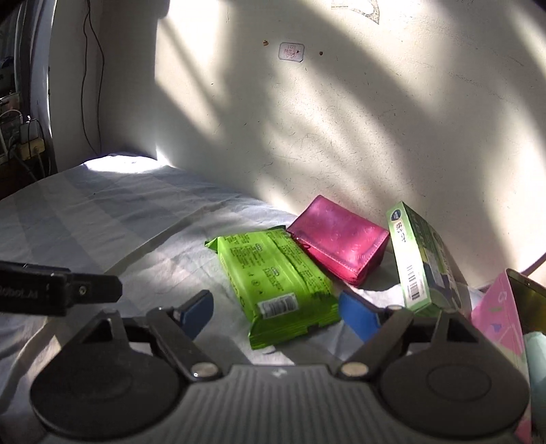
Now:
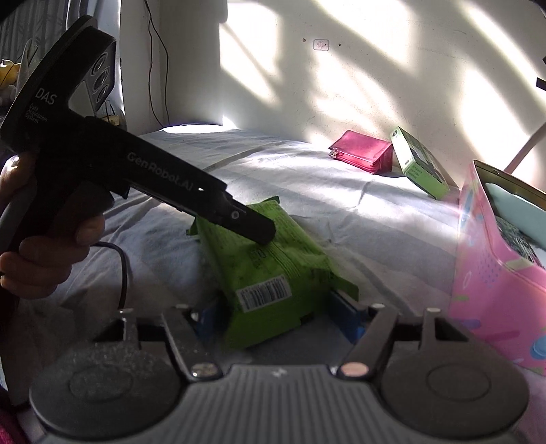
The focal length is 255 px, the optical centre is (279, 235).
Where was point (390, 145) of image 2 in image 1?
[386, 237]
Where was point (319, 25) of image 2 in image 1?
[291, 20]
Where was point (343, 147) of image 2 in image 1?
[310, 232]
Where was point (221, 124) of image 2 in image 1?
[154, 156]
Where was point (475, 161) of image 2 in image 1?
[509, 271]
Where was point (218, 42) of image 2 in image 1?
[154, 44]
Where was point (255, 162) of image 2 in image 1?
[166, 266]
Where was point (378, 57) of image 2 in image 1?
[383, 80]
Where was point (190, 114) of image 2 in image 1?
[121, 139]
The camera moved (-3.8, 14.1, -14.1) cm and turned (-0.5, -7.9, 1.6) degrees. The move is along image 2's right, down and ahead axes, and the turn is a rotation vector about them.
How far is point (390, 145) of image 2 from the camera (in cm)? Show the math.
Same point in image 1: (386, 237)
Lens distortion: too large to triangulate
Depth ≈ 36.6 cm
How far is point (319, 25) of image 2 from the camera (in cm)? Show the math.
Same point in image 1: (291, 20)
Lens distortion: too large to triangulate
Depth ≈ 36.2 cm
